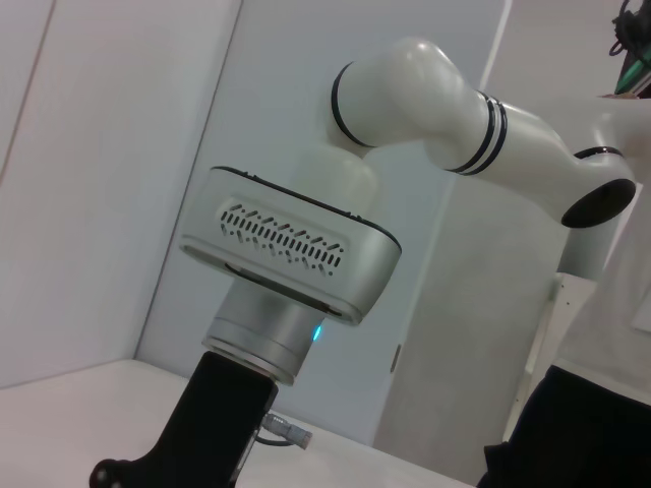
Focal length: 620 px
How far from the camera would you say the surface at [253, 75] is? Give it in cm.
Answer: approx. 98.5 centimeters
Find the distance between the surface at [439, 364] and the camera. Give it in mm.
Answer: approx. 1993 millimeters
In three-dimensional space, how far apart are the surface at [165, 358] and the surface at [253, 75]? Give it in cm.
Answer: approx. 47.0 centimeters
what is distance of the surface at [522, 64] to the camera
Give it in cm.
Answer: approx. 187.6 centimeters
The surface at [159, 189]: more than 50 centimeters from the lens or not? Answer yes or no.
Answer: yes
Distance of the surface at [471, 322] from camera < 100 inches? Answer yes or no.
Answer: yes
